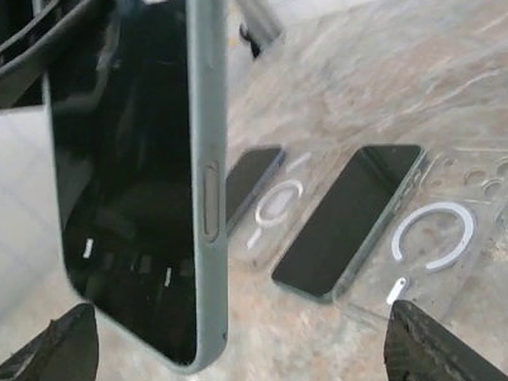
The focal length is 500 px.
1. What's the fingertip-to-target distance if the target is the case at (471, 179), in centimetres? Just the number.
29.4
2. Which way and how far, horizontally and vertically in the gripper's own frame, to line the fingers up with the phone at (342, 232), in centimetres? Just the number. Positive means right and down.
[+7.7, +14.5]
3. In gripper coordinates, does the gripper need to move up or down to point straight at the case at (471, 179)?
down
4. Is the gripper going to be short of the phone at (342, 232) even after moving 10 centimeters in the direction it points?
Yep
